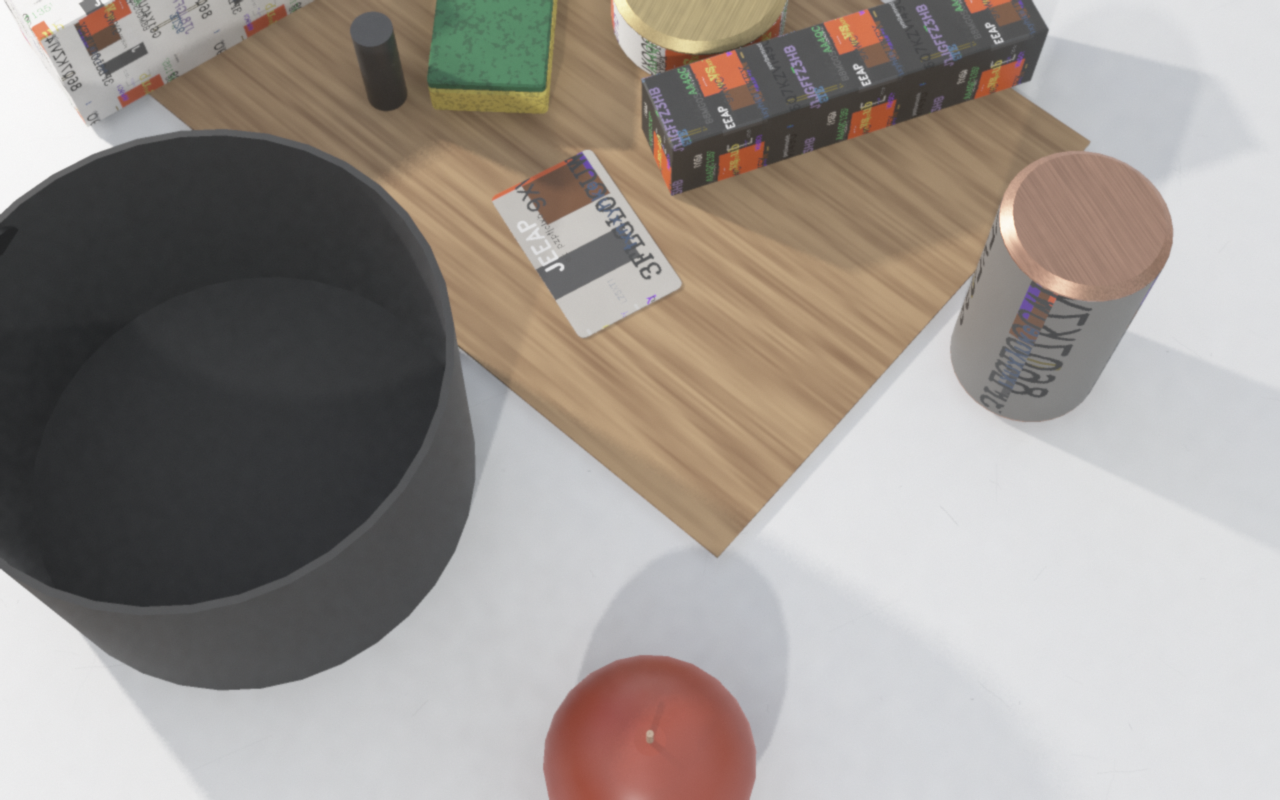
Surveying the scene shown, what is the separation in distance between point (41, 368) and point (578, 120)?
270 mm

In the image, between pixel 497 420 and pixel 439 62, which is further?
pixel 439 62

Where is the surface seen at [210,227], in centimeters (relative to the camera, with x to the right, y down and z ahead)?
(-18.5, -7.4, 71.0)

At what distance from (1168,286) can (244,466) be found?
1.385ft

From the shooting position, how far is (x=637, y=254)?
75.5 centimetres

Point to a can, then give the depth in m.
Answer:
[1058, 283], 0.616 m

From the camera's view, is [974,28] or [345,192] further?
[974,28]

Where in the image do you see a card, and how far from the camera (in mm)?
(586, 243), 758 mm

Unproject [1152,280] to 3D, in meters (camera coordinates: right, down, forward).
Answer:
(0.193, -0.045, 0.620)

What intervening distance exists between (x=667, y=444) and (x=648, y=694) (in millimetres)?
146

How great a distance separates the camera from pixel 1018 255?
2.040 ft

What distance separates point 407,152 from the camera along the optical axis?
78.0cm

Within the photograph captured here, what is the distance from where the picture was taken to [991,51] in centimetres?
75.6

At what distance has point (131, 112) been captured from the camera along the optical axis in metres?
0.793

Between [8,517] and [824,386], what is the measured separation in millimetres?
348

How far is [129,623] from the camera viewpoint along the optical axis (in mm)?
583

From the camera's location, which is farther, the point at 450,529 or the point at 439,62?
the point at 439,62

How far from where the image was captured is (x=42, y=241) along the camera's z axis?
66.2cm

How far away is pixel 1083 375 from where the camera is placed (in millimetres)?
682
